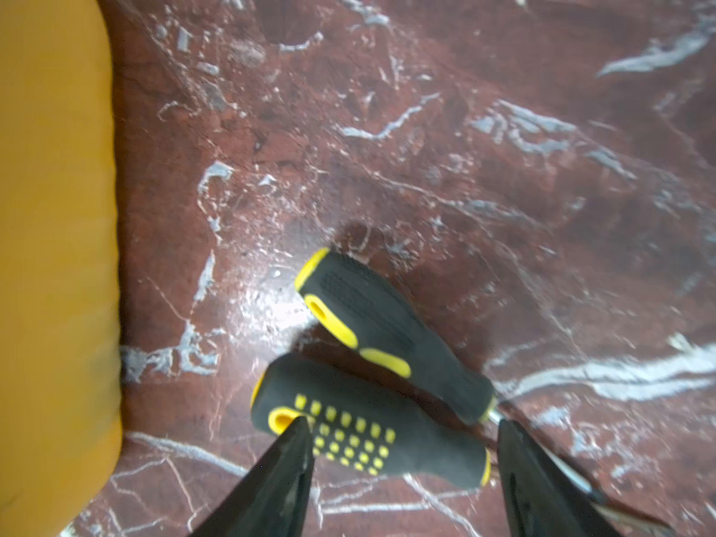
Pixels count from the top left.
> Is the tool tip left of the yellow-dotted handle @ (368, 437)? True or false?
False.
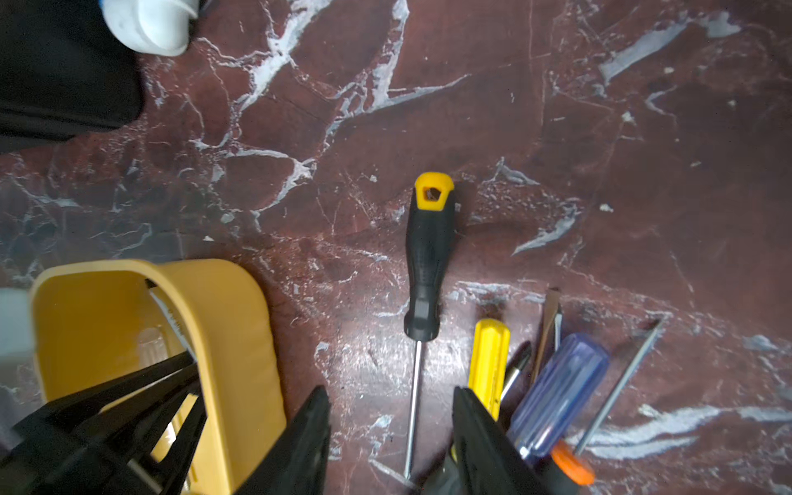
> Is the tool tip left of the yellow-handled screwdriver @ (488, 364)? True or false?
True.
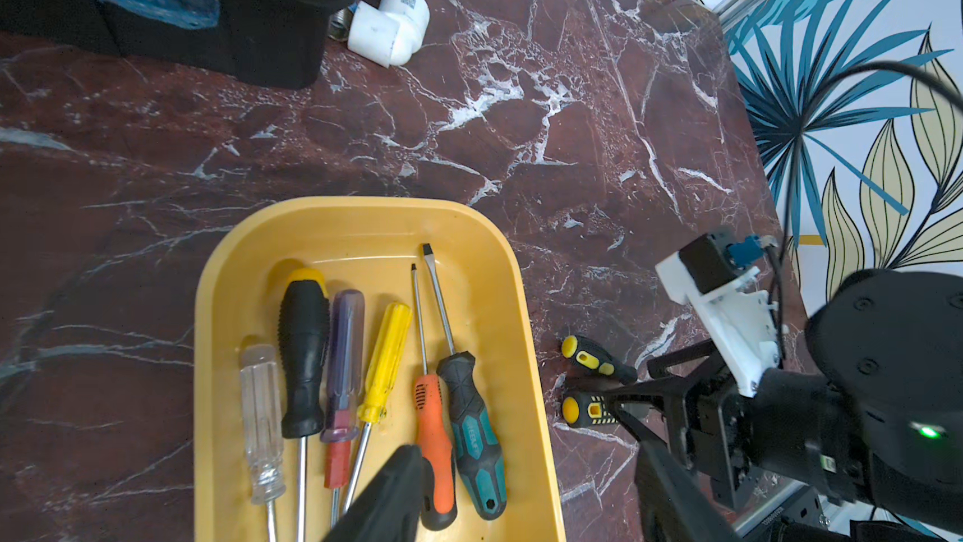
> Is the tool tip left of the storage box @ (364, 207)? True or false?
False.
